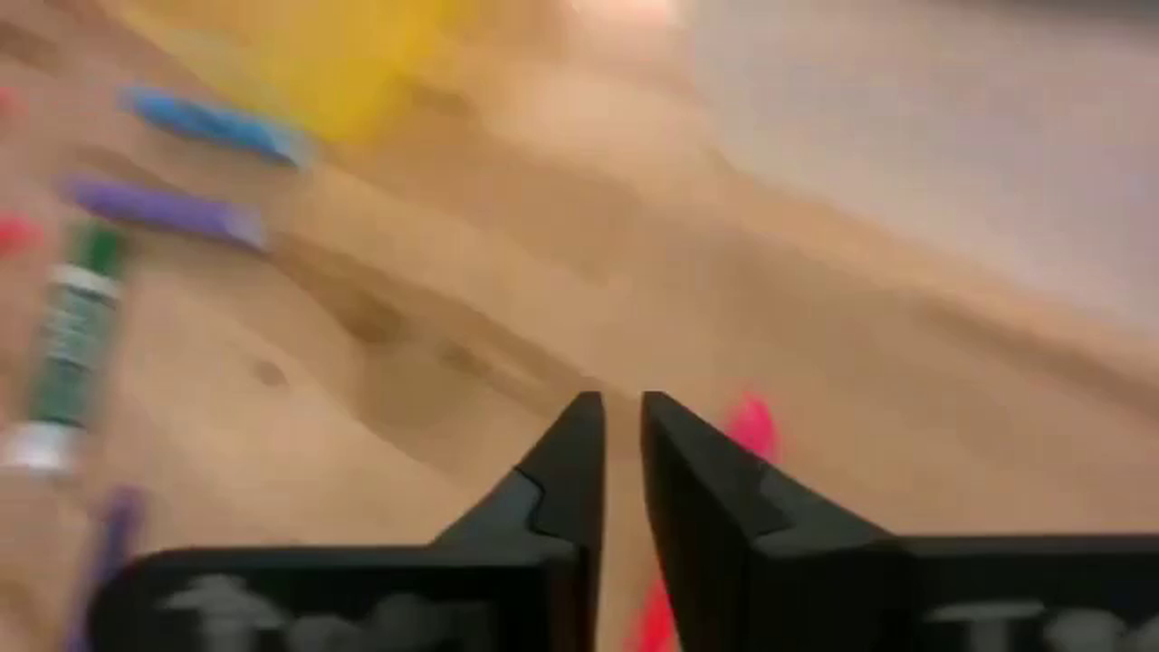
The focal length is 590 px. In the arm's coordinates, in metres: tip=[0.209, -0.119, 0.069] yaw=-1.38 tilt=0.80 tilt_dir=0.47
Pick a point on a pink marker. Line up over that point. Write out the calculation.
Pink marker: pixel (658, 625)
Going straight down, the gripper lands at: (682, 481)
Offset right in the picture ~ -0.010 m
Offset up in the picture ~ -0.040 m
Picture right, in the arm's axes = (cos(yaw), sin(yaw)) = (cos(-1.38), sin(-1.38)) = (0.190, -0.982)
Picture up, in the arm's axes = (-sin(yaw), cos(yaw)) = (0.982, 0.190)
Move = offset right * picture right + offset up * picture up = -0.010 * (0.190, -0.982) + (-0.040) * (0.982, 0.190) = (-0.041, 0.002) m
Target = tip + move = (0.209, -0.119) + (-0.041, 0.002) = (0.168, -0.117) m
Distance to move = sqrt((-0.041)**2 + 0.002**2) = 0.041 m
Lined up before moving (within 0.02 m)? 0.041 >= 0.02, so no
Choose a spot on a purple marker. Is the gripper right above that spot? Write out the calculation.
Purple marker: pixel (127, 201)
Going straight down, the gripper lands at: (682, 481)
Offset right in the picture ~ -0.252 m
Offset up in the picture ~ 0.136 m
Picture right, in the arm's axes = (cos(yaw), sin(yaw)) = (cos(-1.38), sin(-1.38)) = (0.190, -0.982)
Picture up, in the arm's axes = (-sin(yaw), cos(yaw)) = (0.982, 0.190)
Move = offset right * picture right + offset up * picture up = -0.252 * (0.190, -0.982) + 0.136 * (0.982, 0.190) = (0.086, 0.273) m
Target = tip + move = (0.209, -0.119) + (0.086, 0.273) = (0.295, 0.154) m
Distance to move = sqrt(0.086**2 + 0.273**2) = 0.286 m
Lined up (within 0.02 m)? 0.286 >= 0.02, so no
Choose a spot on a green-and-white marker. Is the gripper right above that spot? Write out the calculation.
Green-and-white marker: pixel (86, 279)
Going straight down, the gripper lands at: (682, 481)
Offset right in the picture ~ -0.262 m
Offset up in the picture ~ 0.097 m
Picture right, in the arm's axes = (cos(yaw), sin(yaw)) = (cos(-1.38), sin(-1.38)) = (0.190, -0.982)
Picture up, in the arm's axes = (-sin(yaw), cos(yaw)) = (0.982, 0.190)
Move = offset right * picture right + offset up * picture up = -0.262 * (0.190, -0.982) + 0.097 * (0.982, 0.190) = (0.045, 0.276) m
Target = tip + move = (0.209, -0.119) + (0.045, 0.276) = (0.254, 0.157) m
Distance to move = sqrt(0.045**2 + 0.276**2) = 0.280 m
Lined up (within 0.02 m)? 0.280 >= 0.02, so no
